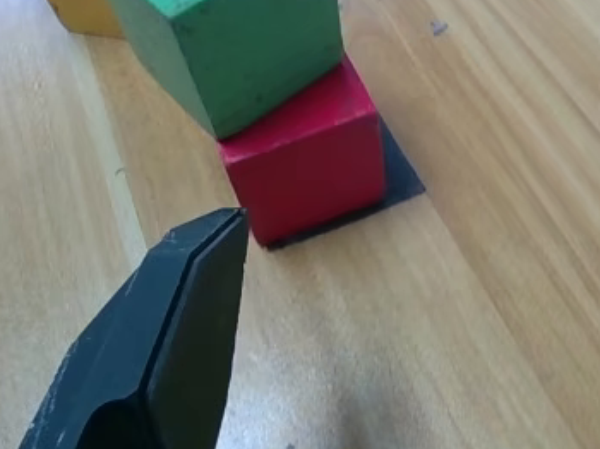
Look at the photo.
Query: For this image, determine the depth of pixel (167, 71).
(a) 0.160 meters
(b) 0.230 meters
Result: (a)
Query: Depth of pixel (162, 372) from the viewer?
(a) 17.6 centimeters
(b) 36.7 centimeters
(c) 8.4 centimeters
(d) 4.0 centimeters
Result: (c)
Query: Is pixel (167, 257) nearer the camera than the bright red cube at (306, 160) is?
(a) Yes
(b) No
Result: (a)
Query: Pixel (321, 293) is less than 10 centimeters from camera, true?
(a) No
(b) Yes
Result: (a)
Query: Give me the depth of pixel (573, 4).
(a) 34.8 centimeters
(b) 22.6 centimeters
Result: (b)
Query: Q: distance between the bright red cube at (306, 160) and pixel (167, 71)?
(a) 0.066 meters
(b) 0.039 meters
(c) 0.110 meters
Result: (b)
